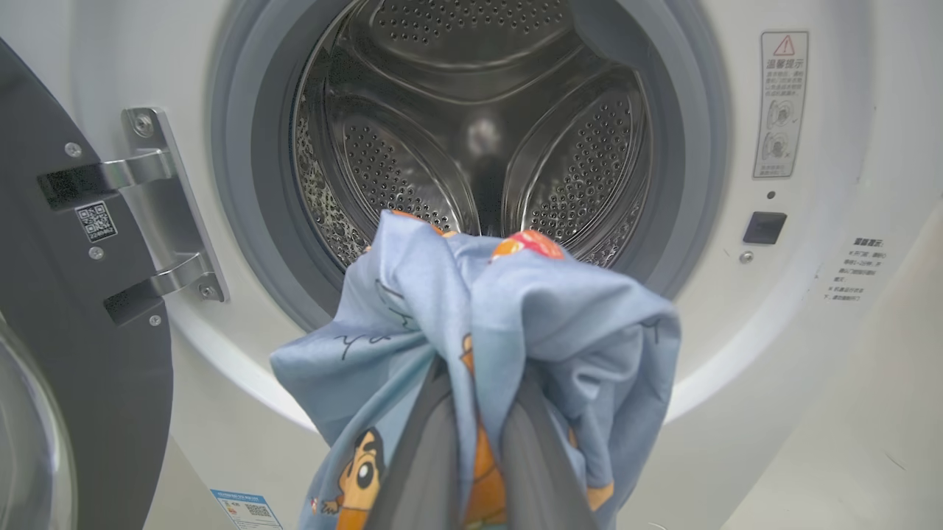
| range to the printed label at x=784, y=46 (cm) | 18 |
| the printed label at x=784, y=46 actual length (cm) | 8 |
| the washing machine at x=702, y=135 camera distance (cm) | 20 |
